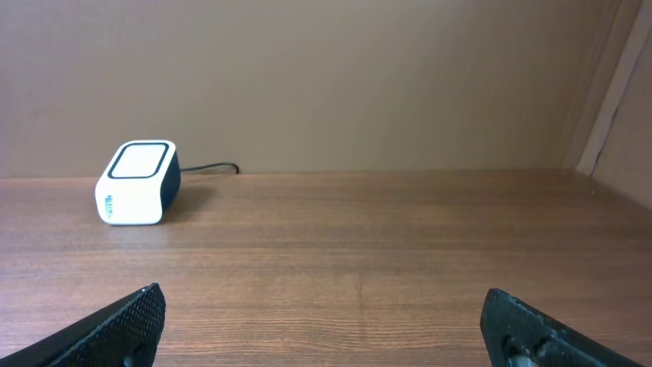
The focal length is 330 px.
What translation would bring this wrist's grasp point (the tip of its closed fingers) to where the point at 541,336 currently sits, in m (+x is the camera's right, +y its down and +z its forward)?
(0.047, -0.002, -0.025)

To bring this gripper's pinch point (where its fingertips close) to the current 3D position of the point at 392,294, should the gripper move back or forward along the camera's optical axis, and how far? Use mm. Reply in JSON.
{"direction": "forward", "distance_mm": 255}

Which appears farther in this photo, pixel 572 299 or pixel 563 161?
pixel 563 161

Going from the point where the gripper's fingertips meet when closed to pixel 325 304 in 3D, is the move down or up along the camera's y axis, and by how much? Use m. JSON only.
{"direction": "down", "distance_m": 0.089}

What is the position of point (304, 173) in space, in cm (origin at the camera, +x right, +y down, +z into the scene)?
(-3.6, -1.6, 62.7)

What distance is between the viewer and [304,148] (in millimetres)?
615

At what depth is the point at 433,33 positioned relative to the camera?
537mm

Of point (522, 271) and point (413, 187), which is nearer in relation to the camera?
point (522, 271)

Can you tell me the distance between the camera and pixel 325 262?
39.6cm

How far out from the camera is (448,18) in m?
0.53

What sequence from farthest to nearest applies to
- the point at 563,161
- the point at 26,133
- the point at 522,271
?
the point at 563,161 → the point at 26,133 → the point at 522,271

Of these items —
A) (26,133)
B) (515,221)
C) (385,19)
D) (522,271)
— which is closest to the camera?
(522,271)

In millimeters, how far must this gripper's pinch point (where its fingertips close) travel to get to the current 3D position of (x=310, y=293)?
270

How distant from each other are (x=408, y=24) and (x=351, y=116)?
0.565 feet

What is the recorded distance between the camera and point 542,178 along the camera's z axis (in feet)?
1.98

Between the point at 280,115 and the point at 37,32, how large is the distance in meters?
0.40

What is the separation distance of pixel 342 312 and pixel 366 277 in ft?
0.19

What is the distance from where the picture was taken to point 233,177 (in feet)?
2.00

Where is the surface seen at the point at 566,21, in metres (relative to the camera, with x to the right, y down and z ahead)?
(0.401, -0.263, 0.537)

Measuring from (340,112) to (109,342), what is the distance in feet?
1.79

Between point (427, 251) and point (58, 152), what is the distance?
656mm

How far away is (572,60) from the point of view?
56.5 centimetres

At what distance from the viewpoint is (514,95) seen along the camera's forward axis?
587 millimetres

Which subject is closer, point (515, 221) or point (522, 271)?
point (522, 271)

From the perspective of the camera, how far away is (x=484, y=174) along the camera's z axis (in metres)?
0.62

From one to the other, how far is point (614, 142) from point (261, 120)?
627mm

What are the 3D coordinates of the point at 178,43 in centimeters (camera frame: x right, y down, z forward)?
(-23.2, -22.3, 52.7)
